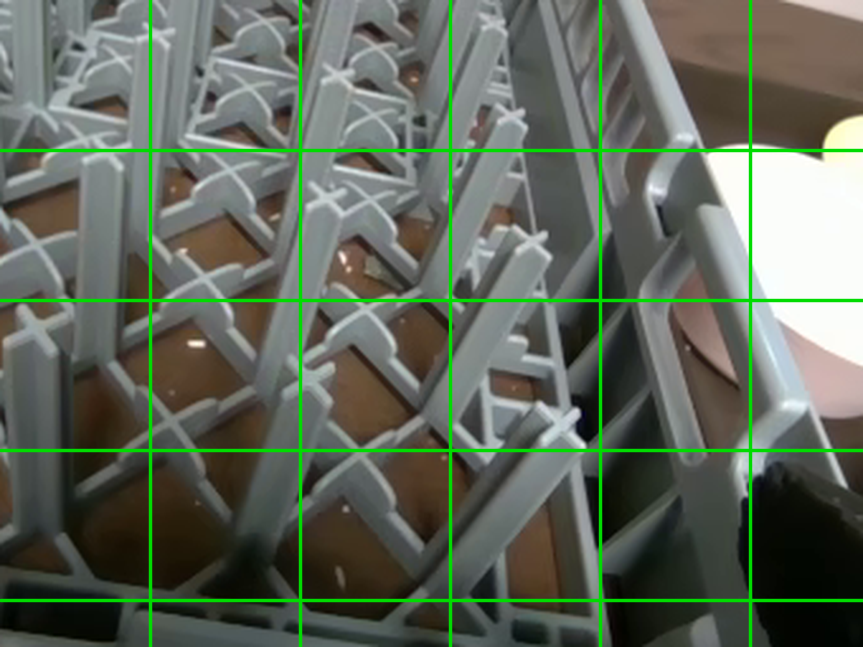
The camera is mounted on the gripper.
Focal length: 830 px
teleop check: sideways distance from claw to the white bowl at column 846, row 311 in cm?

right by 21.0 cm

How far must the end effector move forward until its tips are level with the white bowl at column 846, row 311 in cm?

22.0 cm

